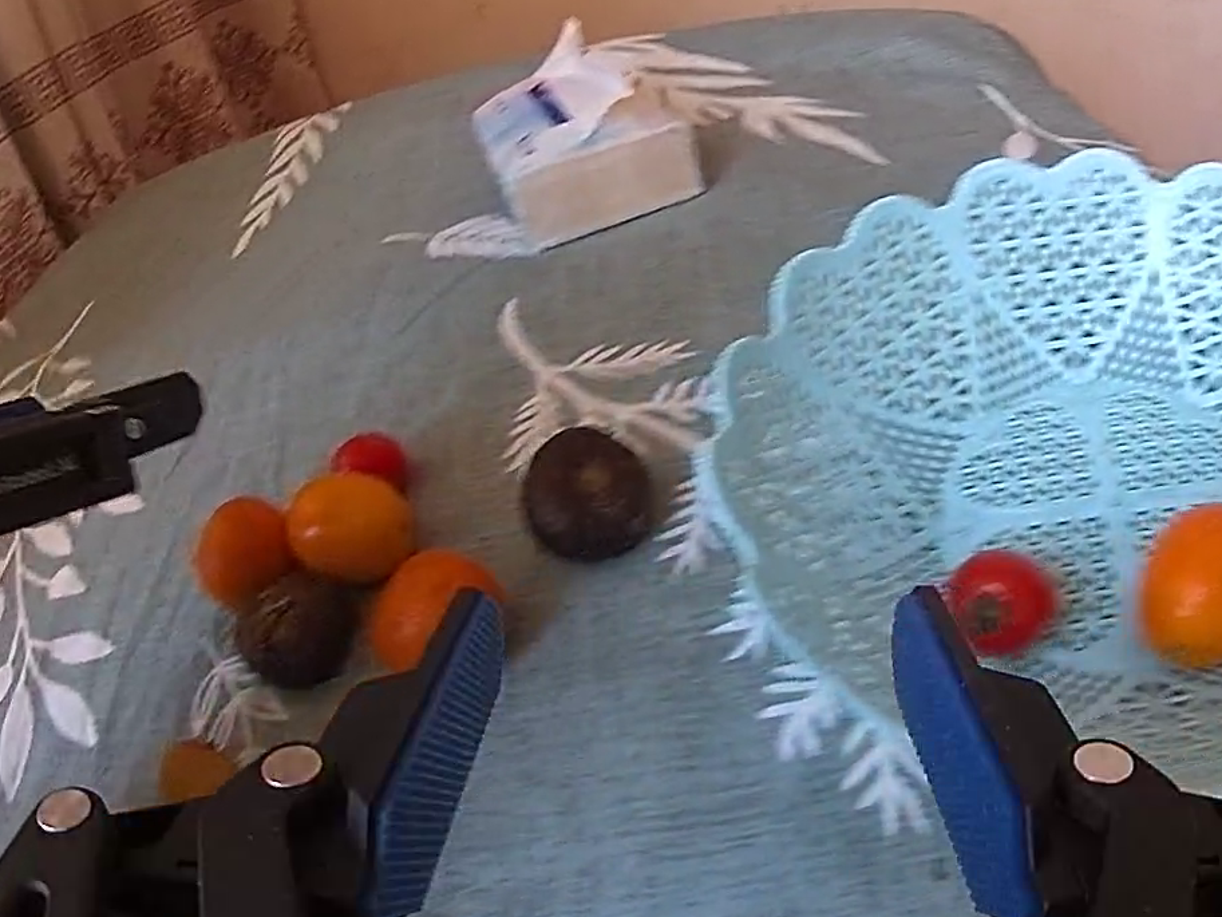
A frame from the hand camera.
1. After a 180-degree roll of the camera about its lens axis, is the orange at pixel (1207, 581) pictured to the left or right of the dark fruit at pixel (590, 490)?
Left.
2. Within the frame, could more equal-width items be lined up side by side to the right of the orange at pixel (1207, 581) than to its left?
No.
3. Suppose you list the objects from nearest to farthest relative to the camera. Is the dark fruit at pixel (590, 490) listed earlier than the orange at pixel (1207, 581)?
No.
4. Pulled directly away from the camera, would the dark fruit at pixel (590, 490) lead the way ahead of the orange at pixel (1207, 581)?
Yes.
